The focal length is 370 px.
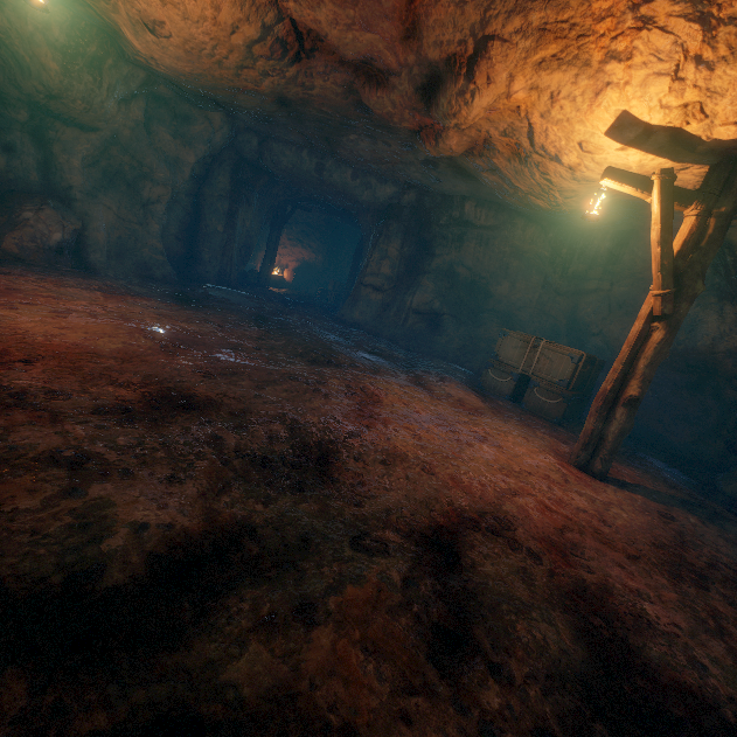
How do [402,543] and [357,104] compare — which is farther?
[357,104]

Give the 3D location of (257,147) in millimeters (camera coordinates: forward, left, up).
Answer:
(12401, 3667, 7316)

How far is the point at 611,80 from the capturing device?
4.58 metres

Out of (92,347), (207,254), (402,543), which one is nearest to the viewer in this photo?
(402,543)

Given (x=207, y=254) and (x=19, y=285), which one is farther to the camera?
(x=207, y=254)

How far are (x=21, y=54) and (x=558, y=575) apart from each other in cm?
1238

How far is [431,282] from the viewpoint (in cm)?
1338

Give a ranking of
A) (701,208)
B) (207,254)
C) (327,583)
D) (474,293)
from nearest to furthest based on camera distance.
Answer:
(327,583) < (701,208) < (207,254) < (474,293)

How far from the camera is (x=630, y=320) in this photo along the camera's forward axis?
10928 mm

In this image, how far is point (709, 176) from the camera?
500 cm

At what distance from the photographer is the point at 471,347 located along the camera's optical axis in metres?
13.1

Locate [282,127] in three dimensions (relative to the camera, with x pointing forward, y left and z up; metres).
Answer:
(10.97, 2.53, 7.05)

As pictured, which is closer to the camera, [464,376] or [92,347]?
[92,347]

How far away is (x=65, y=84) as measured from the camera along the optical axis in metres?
7.74

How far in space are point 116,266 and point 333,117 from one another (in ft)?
23.0

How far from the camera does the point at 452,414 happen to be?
660 cm

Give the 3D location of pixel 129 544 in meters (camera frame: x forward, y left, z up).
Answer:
(2.07, 1.33, -0.98)

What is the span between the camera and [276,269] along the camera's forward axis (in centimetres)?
2177

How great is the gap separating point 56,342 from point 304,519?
12.4ft

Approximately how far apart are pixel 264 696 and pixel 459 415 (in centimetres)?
556

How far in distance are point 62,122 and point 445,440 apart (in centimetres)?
1097

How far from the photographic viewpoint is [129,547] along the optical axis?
2061 millimetres

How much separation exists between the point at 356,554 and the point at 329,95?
809 centimetres
